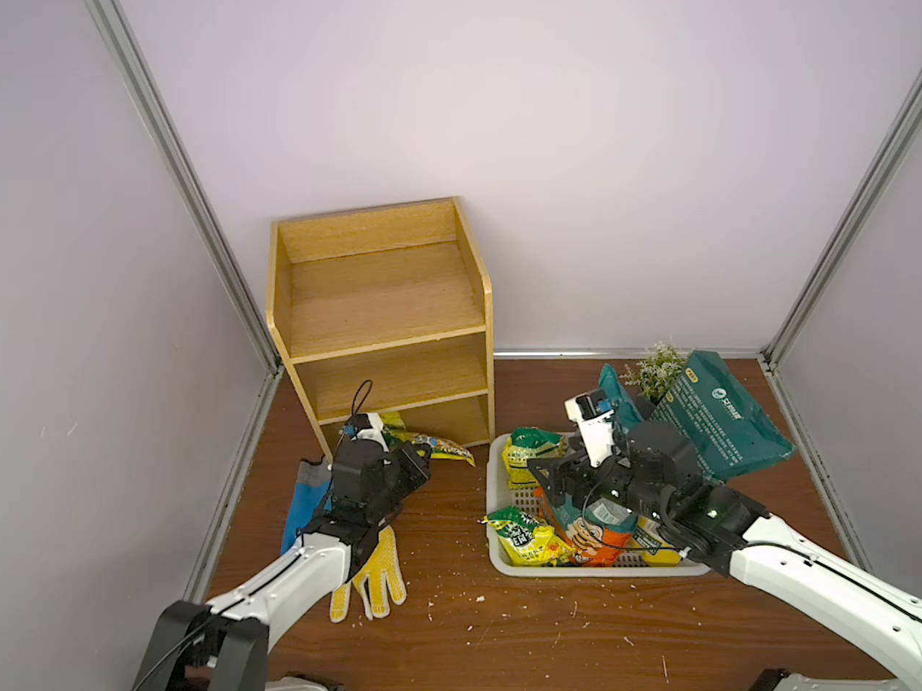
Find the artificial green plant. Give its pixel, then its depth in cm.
(654, 375), 96.7 cm
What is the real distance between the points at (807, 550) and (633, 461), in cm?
18.0
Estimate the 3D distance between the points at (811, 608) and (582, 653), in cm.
42.3
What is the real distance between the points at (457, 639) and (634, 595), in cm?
30.0
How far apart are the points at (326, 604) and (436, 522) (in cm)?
23.0
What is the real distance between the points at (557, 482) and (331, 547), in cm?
28.1
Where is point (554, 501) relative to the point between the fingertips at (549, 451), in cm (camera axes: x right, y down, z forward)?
-0.2, 5.7, -8.2
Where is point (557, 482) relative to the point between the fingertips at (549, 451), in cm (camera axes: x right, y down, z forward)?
0.0, 2.9, -9.8
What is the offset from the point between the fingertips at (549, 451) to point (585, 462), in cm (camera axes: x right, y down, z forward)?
3.5, 0.4, -10.0
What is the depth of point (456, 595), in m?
0.881
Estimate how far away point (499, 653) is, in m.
0.829
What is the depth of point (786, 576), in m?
0.493
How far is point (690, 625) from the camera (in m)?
0.853
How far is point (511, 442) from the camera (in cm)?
91.6
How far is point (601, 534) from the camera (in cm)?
81.7
